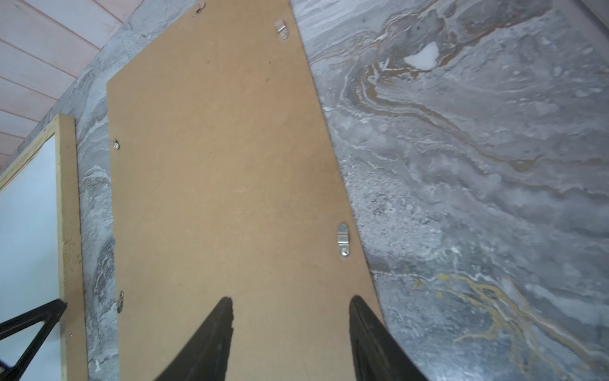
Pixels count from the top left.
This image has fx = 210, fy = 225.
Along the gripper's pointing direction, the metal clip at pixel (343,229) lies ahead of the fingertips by 7.0 cm.
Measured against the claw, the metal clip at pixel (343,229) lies right.
